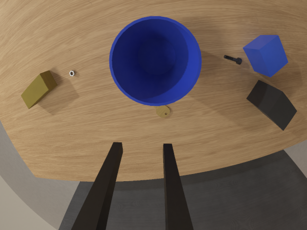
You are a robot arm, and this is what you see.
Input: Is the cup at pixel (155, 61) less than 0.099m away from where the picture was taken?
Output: no
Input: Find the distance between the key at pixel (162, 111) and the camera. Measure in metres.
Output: 0.258m
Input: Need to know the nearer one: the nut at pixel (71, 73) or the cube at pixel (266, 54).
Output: the cube
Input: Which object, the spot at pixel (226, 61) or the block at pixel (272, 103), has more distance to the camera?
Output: the spot at pixel (226, 61)
